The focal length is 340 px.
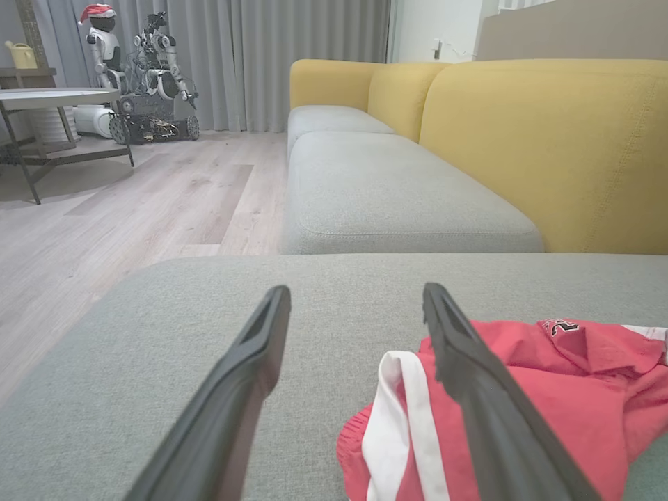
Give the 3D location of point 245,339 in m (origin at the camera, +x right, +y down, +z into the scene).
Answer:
(-0.022, 0.022, 0.085)

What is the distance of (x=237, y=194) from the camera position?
1876mm

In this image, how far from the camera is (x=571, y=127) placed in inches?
27.73

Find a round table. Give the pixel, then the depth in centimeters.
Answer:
(19, 101), 150.9 centimeters

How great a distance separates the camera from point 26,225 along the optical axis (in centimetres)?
144.0

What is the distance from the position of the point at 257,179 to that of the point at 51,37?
2.734 metres

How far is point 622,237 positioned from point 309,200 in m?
0.672

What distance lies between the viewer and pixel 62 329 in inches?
35.53

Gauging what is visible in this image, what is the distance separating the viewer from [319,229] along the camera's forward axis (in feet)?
2.226

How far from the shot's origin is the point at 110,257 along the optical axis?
4.035 feet

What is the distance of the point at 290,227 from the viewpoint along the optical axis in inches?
28.95

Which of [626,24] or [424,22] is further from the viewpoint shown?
[424,22]

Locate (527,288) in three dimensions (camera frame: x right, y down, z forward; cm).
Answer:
(24.4, 4.8, 41.1)

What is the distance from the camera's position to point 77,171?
214.1 cm

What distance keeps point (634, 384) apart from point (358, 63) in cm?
299.1

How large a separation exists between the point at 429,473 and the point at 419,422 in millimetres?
26

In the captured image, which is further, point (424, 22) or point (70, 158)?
point (424, 22)

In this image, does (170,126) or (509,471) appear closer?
(509,471)
